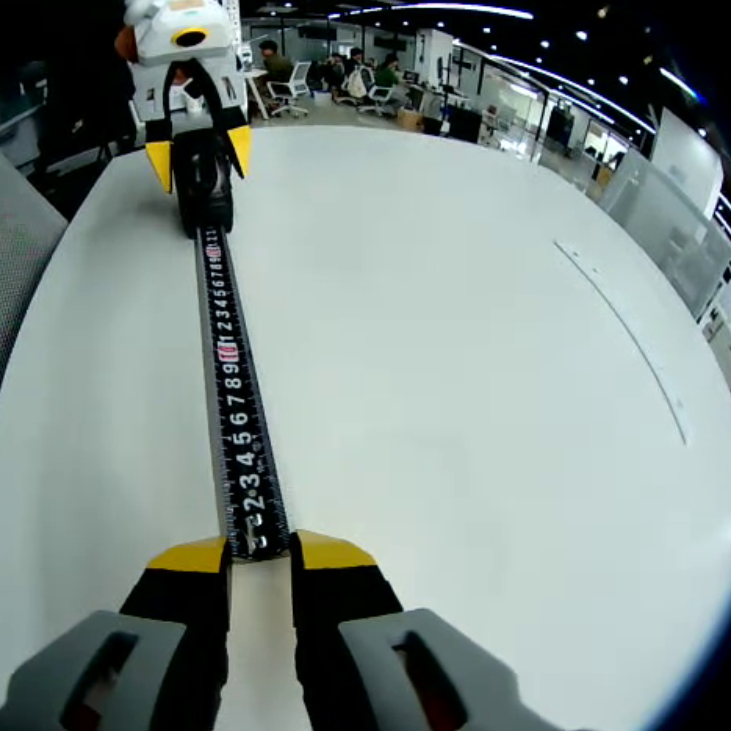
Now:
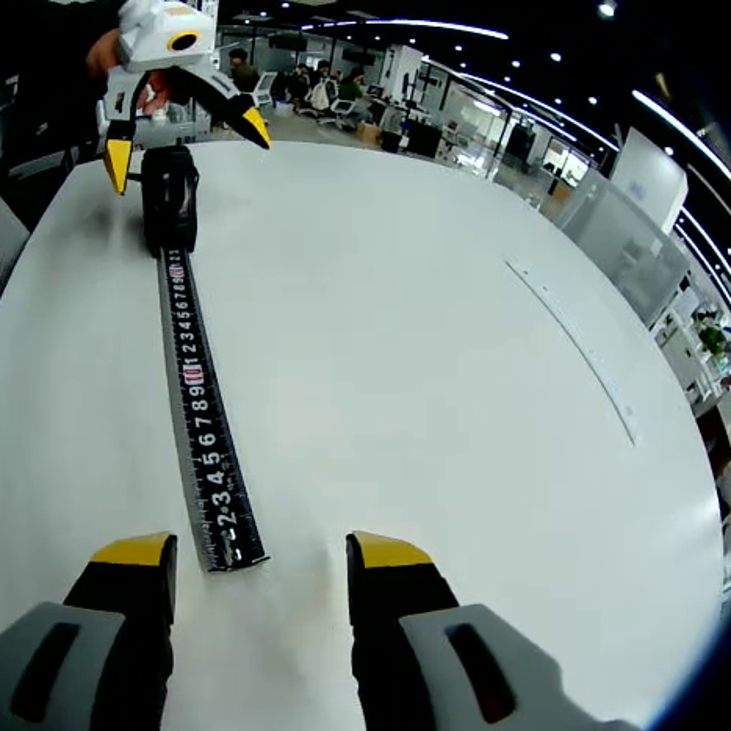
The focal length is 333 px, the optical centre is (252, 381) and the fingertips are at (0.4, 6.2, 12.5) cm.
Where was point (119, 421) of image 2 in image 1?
[151, 399]
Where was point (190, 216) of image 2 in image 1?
[224, 196]
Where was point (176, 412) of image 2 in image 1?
[209, 388]
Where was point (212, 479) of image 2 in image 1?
[241, 460]
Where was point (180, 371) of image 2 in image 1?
[215, 347]
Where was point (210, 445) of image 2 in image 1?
[242, 424]
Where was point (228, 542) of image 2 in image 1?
[252, 527]
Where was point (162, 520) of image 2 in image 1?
[188, 502]
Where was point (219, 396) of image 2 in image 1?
[254, 376]
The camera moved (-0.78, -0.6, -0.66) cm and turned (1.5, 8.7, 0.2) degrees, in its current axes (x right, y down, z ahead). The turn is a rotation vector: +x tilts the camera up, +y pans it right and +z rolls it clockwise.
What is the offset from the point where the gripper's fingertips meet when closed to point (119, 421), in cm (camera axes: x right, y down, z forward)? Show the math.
In image 1: (151, 399)
Lens distortion: too large to triangulate
Estimated depth ≈ 17.2 cm
Right of the camera ≈ -7.3 cm
Down from the camera ≈ 2.2 cm
From the fingertips = (right, down, depth) - fingertips = (-7.3, 2.2, 17.2) - (0.4, 6.2, 12.5) = (-7.7, -4.0, 4.7) cm
Between the fingers? no
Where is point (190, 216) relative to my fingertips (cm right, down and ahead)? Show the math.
In image 1: (224, 196)
Lens distortion: too large to triangulate
Estimated depth ≈ 24.3 cm
Right of the camera ≈ -5.1 cm
Down from the camera ≈ -13.3 cm
From the fingertips = (right, down, depth) - fingertips = (-5.1, -13.3, 24.3) - (0.4, 6.2, 12.5) = (-5.5, -19.5, 11.8) cm
Between the fingers? no
